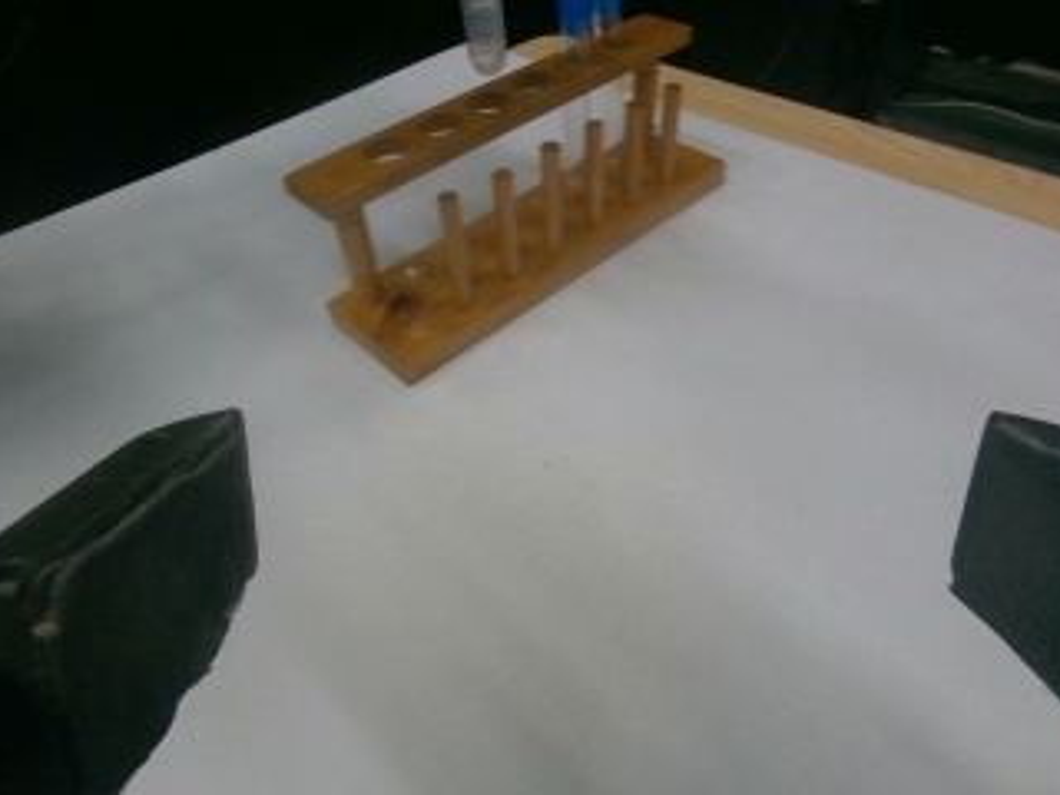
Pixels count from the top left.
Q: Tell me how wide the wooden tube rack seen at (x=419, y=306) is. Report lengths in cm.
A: 10.3 cm
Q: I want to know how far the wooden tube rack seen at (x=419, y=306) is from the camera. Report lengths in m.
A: 0.351 m
